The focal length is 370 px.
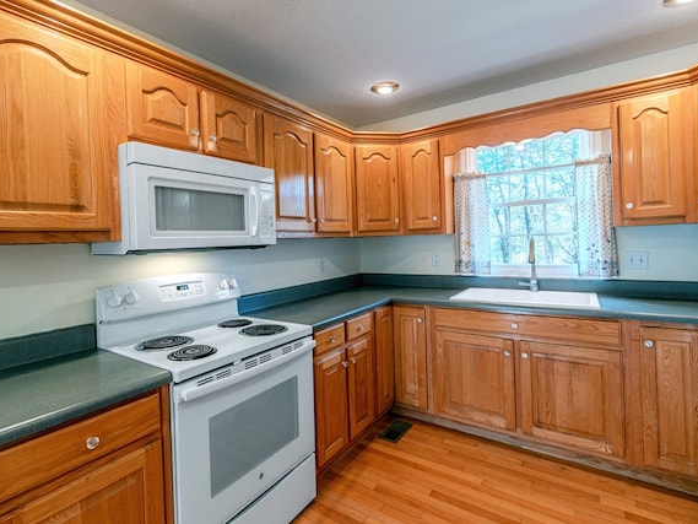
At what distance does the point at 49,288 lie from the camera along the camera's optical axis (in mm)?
1462

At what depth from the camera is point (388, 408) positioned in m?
2.67

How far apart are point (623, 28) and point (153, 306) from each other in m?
2.76

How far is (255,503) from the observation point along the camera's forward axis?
5.08ft

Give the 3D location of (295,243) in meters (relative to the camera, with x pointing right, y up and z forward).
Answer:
(-0.40, 0.14, 2.73)

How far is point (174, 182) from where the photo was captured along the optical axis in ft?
5.01

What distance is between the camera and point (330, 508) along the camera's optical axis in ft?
6.08

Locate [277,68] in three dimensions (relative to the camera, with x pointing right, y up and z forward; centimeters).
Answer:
(-43, 117, 223)

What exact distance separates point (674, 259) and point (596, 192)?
0.58 m

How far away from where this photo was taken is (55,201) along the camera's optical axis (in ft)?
4.07

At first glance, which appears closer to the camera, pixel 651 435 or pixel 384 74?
pixel 651 435

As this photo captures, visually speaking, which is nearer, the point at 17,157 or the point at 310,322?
the point at 17,157

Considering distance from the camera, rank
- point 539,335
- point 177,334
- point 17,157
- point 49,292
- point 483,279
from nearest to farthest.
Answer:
1. point 17,157
2. point 49,292
3. point 177,334
4. point 539,335
5. point 483,279

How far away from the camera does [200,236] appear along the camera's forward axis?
1.63 metres

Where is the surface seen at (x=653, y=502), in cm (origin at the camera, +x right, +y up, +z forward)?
(148, -118, 189)

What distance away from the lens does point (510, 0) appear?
5.65ft

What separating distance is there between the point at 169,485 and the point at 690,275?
9.46 feet

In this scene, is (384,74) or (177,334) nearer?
(177,334)

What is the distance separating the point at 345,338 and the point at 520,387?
1094mm

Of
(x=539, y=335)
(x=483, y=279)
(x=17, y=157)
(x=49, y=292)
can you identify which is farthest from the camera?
(x=483, y=279)

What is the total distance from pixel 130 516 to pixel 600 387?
2253mm

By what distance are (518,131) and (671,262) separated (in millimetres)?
1196

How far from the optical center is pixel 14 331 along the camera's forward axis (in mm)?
1369
